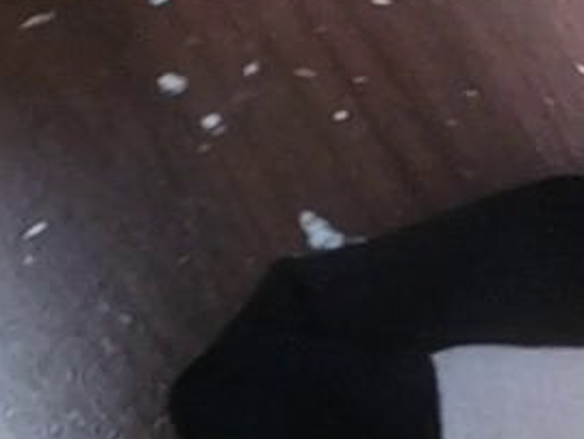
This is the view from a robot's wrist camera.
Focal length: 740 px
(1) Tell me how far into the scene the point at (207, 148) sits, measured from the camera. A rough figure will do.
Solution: 106 millimetres, roughly.
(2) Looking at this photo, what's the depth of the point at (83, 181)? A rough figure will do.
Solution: About 102 millimetres from the camera.
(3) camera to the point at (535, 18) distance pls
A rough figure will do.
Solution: 117 millimetres, roughly.
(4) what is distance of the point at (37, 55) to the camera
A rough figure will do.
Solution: Maybe 104 millimetres.
